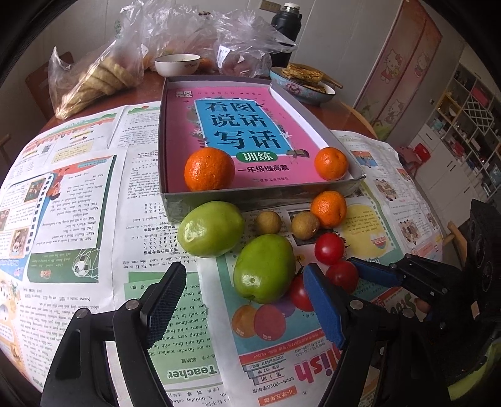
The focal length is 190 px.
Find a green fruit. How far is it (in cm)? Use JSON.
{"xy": [265, 268], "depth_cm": 12.0}
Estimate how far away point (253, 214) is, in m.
0.184
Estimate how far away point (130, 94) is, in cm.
29.6
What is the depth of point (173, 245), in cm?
15.1
